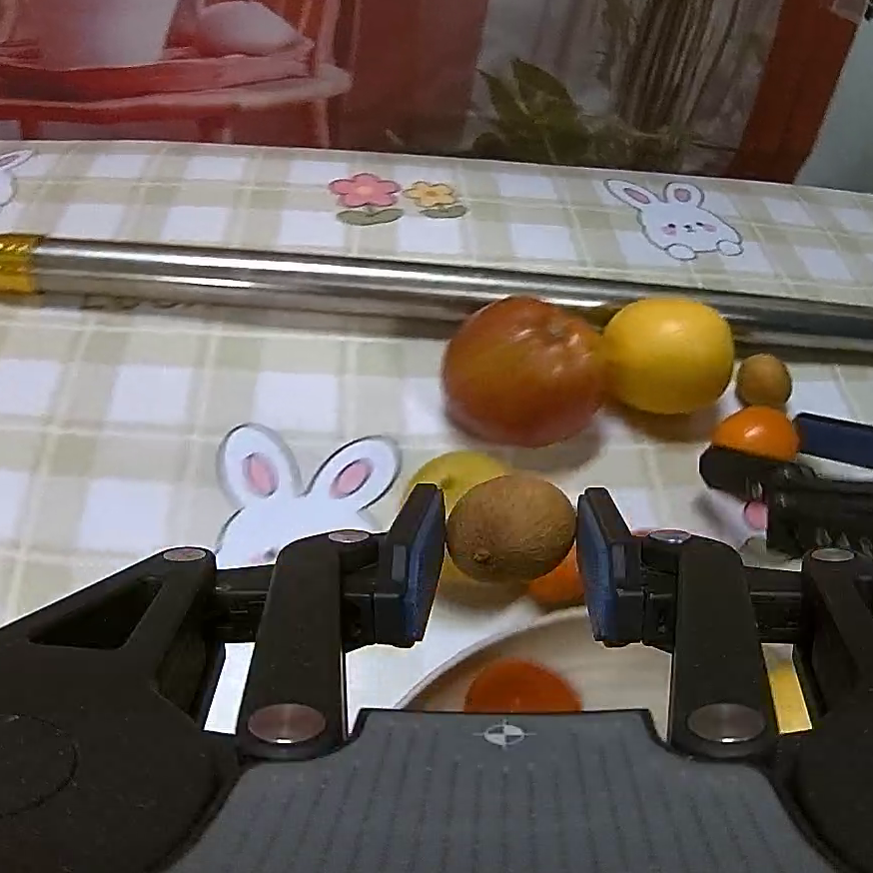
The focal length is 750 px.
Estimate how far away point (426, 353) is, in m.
0.347
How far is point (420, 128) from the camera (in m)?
0.671
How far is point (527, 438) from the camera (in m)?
0.296
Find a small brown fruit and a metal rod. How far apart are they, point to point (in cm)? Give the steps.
Small brown fruit: pixel (511, 526), depth ≈ 14.1 cm
Metal rod: pixel (34, 266), depth ≈ 30.9 cm
Offset in the image plane ≈ 23.9 cm
Depth offset = 30.9 − 14.1 = 16.8 cm
Distance = √(offset in the image plane² + depth offset²) = √(23.9² + 16.8²) = 29.2 cm
